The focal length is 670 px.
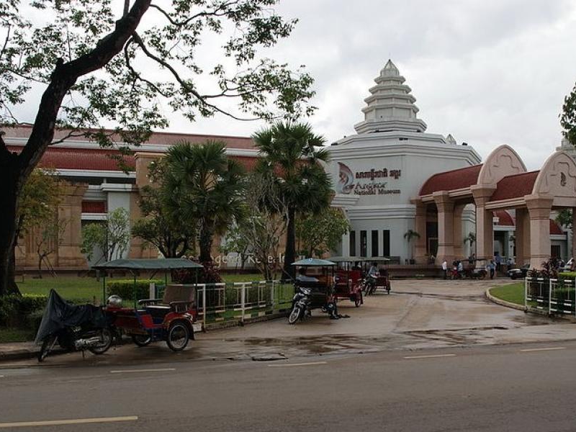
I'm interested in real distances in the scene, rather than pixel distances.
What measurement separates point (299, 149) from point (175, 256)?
366 inches

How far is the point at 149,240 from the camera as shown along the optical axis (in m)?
35.5

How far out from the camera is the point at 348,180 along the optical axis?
55.8 metres

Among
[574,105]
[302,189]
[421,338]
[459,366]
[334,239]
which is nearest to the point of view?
[459,366]

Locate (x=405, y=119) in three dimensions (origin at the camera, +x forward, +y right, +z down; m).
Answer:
(62.67, 10.83, -8.97)

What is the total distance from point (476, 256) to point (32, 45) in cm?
3708

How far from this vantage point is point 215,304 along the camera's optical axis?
18.4m

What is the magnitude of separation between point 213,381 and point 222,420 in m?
2.70

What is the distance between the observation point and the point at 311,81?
17.0m

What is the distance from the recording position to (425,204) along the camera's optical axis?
5424cm

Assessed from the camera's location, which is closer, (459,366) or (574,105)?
(459,366)

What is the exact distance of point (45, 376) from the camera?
33.8 ft

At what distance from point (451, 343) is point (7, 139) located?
43513 millimetres

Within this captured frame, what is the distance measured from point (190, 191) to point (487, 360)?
49.1 ft

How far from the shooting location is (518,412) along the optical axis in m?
7.28

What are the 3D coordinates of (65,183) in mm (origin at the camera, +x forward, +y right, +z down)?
(41478, -13799, -1985)

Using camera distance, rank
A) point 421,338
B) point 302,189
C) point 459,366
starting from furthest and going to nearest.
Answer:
point 302,189 > point 421,338 > point 459,366

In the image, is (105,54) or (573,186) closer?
(105,54)

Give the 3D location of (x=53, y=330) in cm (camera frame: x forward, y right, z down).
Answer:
(1198, -419, 205)

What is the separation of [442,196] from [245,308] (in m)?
34.3

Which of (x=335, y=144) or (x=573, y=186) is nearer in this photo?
(x=573, y=186)

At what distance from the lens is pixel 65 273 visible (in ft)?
136

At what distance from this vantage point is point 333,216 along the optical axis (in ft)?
143
